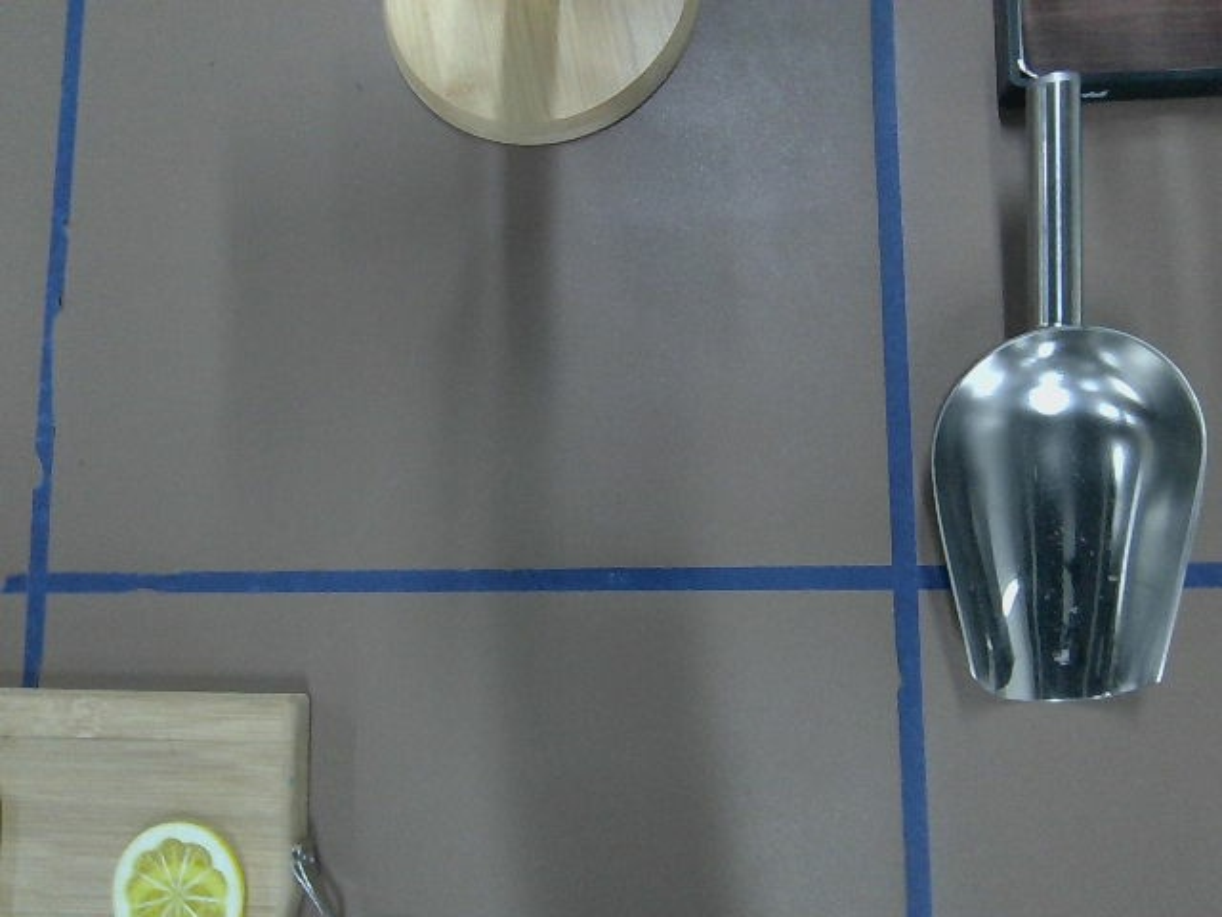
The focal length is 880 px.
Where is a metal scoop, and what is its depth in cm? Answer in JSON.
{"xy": [1072, 434], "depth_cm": 33.0}
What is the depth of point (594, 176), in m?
0.407
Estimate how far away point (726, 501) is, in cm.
38.4
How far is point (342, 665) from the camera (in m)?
0.398
